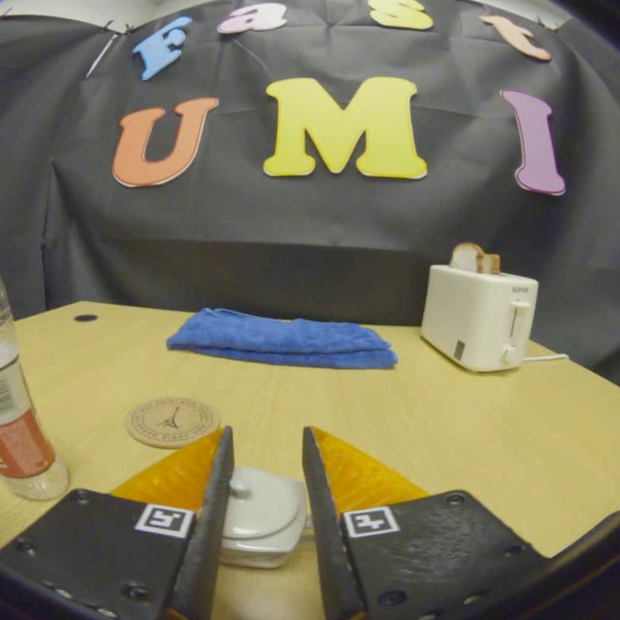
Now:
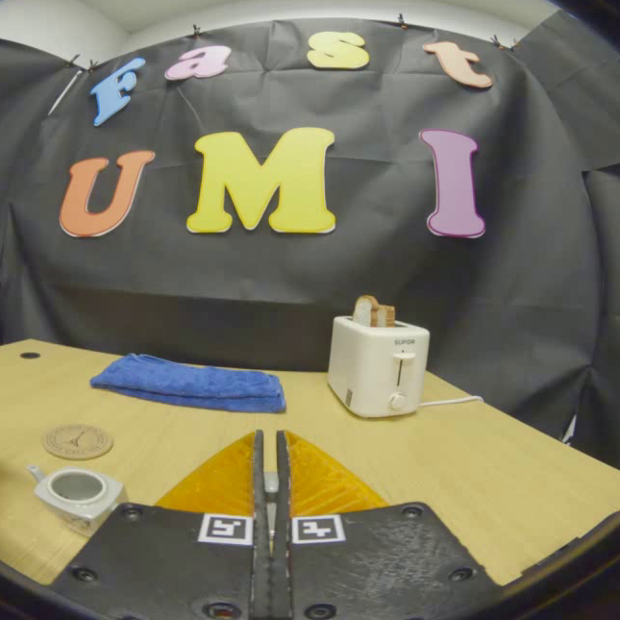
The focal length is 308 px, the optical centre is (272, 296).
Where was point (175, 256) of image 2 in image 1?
[252, 201]
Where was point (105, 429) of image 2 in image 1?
[199, 396]
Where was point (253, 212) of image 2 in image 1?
[338, 156]
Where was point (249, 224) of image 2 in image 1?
[335, 167]
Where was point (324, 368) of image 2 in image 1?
[417, 322]
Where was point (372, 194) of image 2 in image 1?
[460, 144]
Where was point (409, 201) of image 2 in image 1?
[497, 153]
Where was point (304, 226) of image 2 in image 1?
[395, 170]
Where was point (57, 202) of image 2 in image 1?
[108, 153]
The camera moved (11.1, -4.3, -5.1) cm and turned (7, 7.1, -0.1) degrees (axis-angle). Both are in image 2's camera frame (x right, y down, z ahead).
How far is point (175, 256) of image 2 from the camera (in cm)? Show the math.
Match in image 1: (252, 201)
Lens distortion: too large to triangulate
Depth ≈ 69.3 cm
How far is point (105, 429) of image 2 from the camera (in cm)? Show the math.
Match in image 1: (199, 396)
Lens distortion: too large to triangulate
Depth ≈ 34.9 cm
